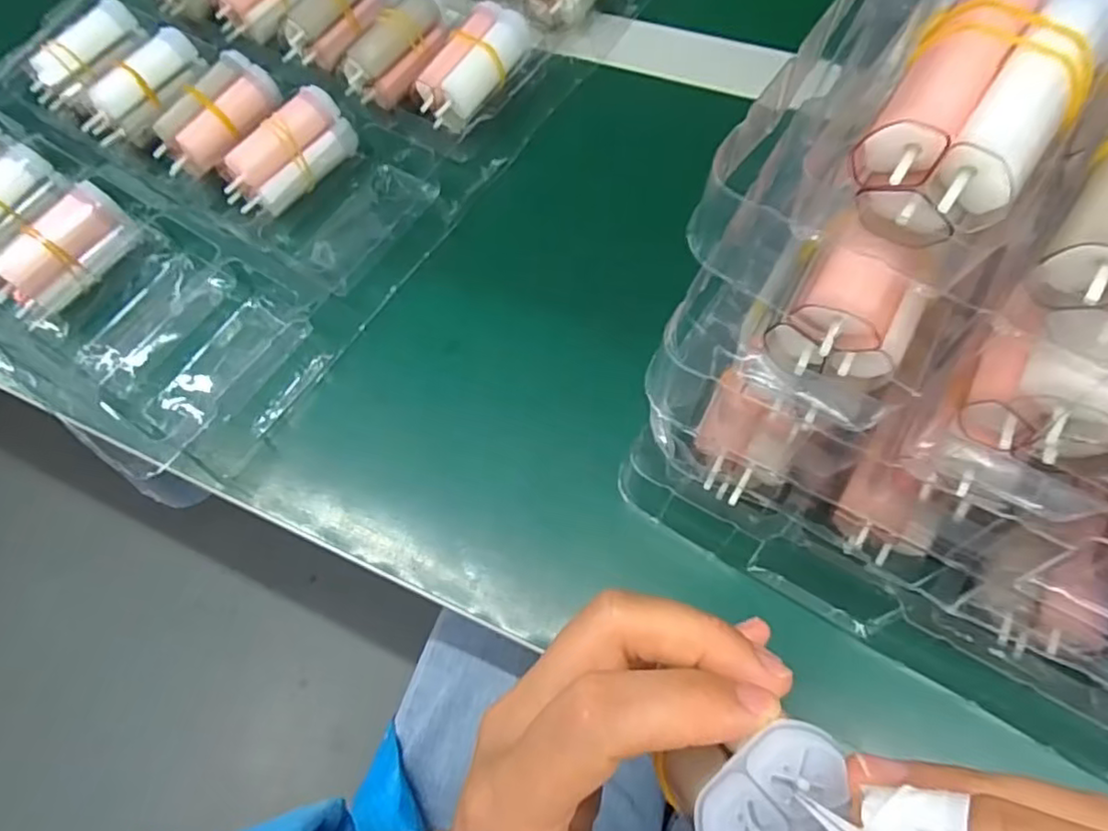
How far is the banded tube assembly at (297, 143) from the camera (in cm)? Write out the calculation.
Edges: (231, 203), (338, 108)
Physical size ≈ 7.1 cm
Size in the image = √((338 - 231)² + (203 - 108)²) = 143 px
Focal length ≈ 640 px
Distance = focal length · physical size / size in the image = 640 · 7.1 / 143 = 31.8 cm
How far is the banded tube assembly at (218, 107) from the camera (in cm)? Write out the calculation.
Edges: (268, 74), (169, 173)
Physical size ≈ 7.2 cm
Size in the image = √((268 - 169)² + (173 - 74)²) = 140 px
Distance = focal length · physical size / size in the image = 640 · 7.2 / 140 = 32.9 cm
